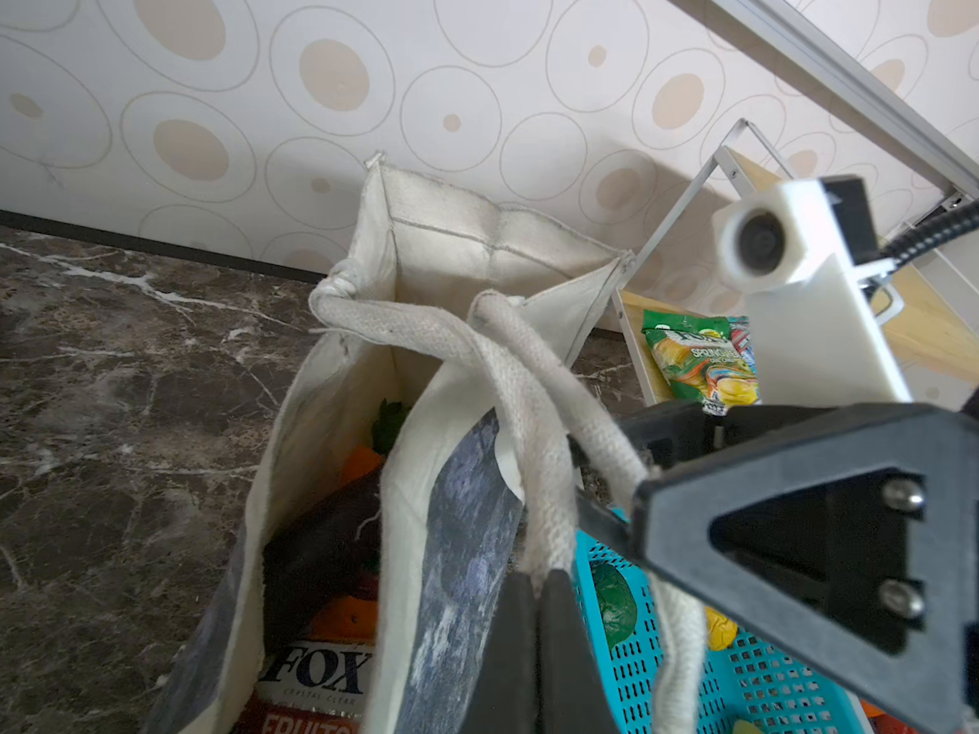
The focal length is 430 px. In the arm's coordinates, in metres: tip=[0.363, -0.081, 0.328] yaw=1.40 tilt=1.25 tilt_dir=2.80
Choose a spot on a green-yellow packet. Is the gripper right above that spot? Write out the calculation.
Green-yellow packet: at (703, 360)
Spot straight below the gripper: (408, 676)
Error right in the image ≈ 0.253 m
Error up in the image ≈ 0.258 m
Image right, in the arm's axes = (cos(yaw), sin(yaw)) = (cos(1.40), sin(1.40)) = (0.170, 0.985)
Image up, in the arm's axes = (-sin(yaw), cos(yaw)) = (-0.985, 0.170)
Move = error right × image right + error up × image up = 0.253 × (0.170, 0.985) + 0.258 × (-0.985, 0.170) = (-0.211, 0.293) m
Goal = tip + move = (0.363, -0.081) + (-0.211, 0.293) = (0.152, 0.212) m
Length of the move = √((-0.211)² + 0.293²) = 0.361 m
Lined up (within 0.02 m)? 0.361 ≥ 0.02, so no
